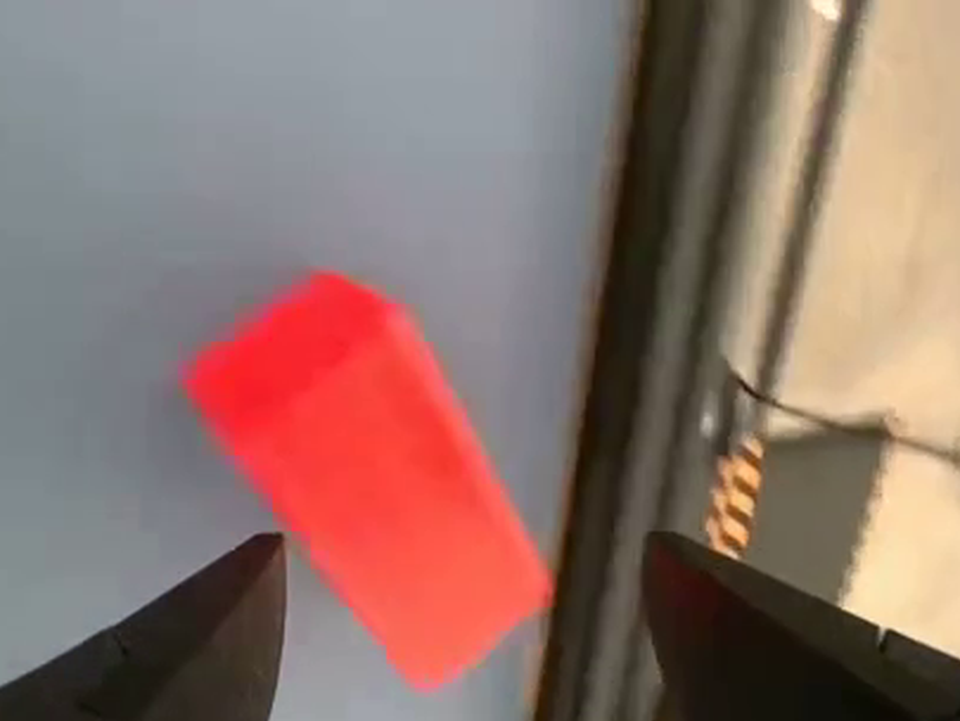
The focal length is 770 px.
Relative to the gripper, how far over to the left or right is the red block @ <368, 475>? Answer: I need to move sideways to line up with the red block @ <368, 475>, and the move is 13 mm to the left.
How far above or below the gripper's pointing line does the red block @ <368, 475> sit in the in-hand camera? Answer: The TCP, moving up or down in the tool frame to center on the red block @ <368, 475>, needs to go 14 mm up.
